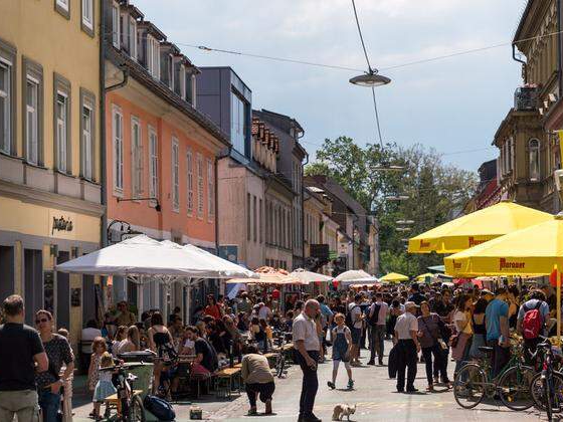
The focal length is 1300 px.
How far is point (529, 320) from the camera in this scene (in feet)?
63.9

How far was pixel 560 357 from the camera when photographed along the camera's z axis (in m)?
17.5

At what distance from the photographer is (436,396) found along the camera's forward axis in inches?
874

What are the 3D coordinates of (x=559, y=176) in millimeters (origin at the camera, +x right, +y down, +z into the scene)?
(4748, -593, 22134)

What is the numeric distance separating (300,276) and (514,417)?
2730cm

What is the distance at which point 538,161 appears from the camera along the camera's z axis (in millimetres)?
57268

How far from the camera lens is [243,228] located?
2153 inches

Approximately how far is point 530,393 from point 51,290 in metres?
10.5

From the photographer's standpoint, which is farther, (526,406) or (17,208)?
(17,208)

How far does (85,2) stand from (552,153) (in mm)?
27232

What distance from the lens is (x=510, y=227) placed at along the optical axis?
77.1 ft

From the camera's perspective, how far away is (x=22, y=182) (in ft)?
76.0

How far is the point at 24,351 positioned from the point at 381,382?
15.1 meters

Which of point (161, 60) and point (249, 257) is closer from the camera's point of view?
point (161, 60)

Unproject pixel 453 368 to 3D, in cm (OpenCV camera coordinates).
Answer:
(400, 365, 3012)

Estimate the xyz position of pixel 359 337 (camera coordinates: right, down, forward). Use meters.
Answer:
(2.15, 3.48, 35.84)

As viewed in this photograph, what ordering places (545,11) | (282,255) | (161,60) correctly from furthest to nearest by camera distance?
(282,255) > (545,11) > (161,60)

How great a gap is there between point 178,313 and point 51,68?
18.9 ft

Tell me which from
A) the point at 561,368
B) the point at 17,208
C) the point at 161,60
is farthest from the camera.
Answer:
the point at 161,60

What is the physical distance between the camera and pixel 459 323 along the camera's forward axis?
23070mm

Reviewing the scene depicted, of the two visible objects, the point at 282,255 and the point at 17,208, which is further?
the point at 282,255

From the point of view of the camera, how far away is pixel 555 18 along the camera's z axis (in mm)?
48537

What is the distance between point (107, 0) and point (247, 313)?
35.6ft
